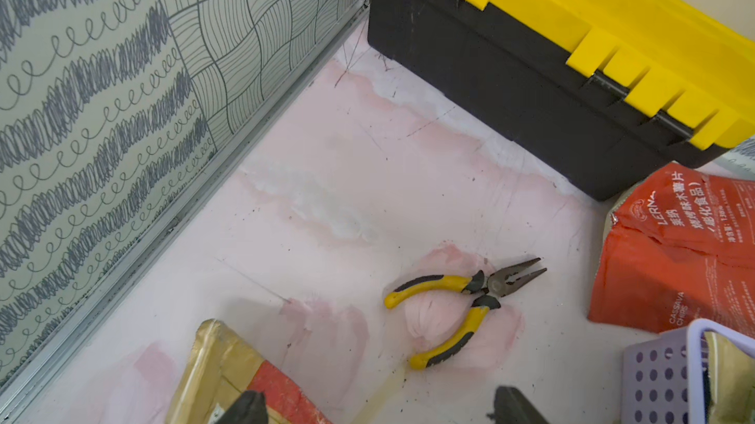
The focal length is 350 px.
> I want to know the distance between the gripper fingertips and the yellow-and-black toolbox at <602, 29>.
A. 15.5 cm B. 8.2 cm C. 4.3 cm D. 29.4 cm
D
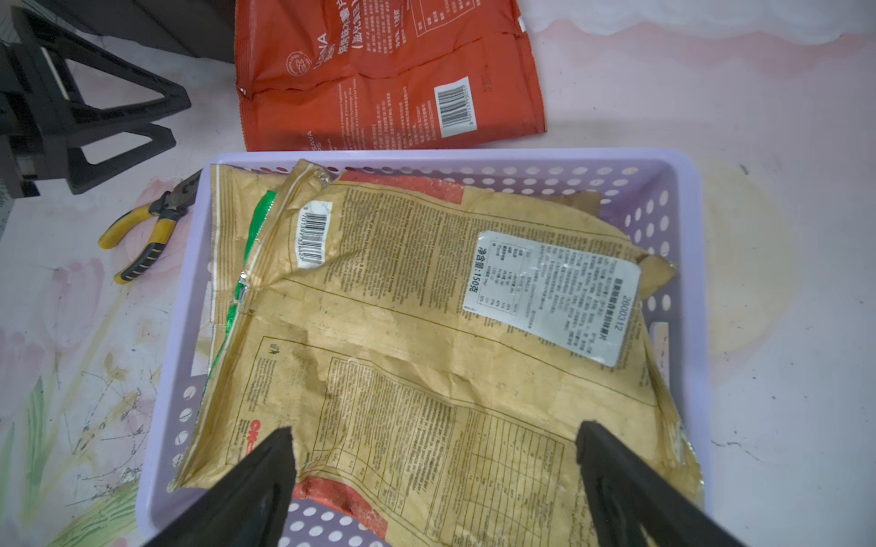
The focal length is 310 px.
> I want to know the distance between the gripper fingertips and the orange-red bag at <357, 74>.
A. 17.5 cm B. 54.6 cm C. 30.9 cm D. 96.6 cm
C
